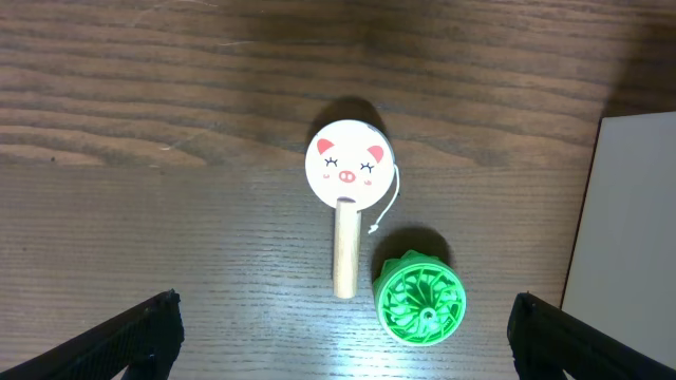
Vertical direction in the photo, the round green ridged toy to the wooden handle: up.
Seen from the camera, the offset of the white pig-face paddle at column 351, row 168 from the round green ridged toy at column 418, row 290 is 3.8 centimeters left, 6.8 centimeters up and 0.3 centimeters back.
